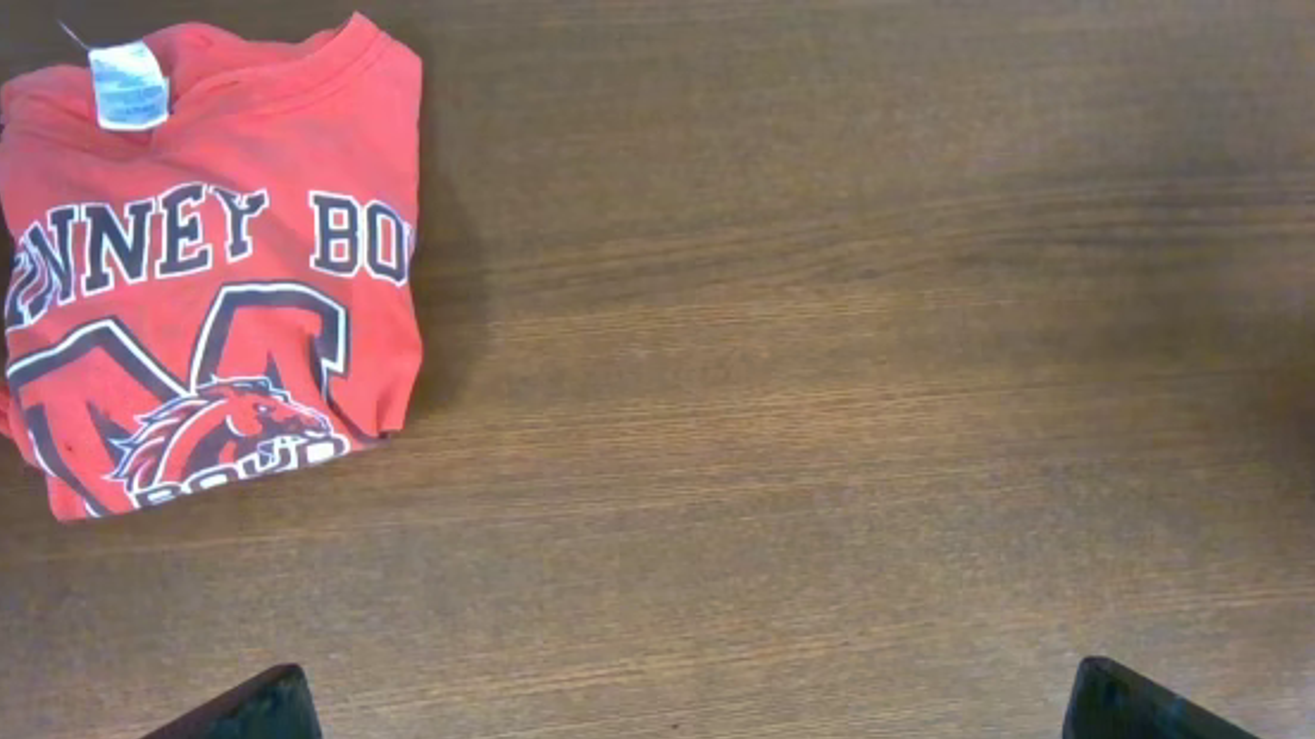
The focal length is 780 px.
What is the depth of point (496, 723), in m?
0.303
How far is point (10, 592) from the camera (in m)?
0.319
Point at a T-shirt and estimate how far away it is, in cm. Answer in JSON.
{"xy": [210, 311], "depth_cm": 29.6}
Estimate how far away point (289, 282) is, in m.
0.302
